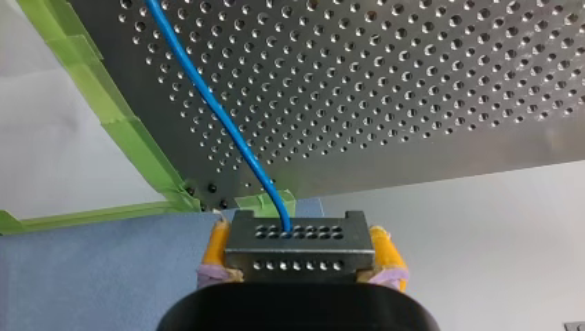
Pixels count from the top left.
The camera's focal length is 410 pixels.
**Question:** What's the depth to the black connector near (289,257)? Roughly is fine.
**Answer:** 11cm

**Question:** how far behind point (563,14), depth-wise, is point (541,111)? Roughly is fine.
**Answer:** 6cm

**Question:** Which is more close to camera, point (84,113) or point (233,58)?
**Answer:** point (233,58)

**Question:** Between point (496,282) and point (233,58), how far is it? Roughly is fine.
**Answer:** 67cm

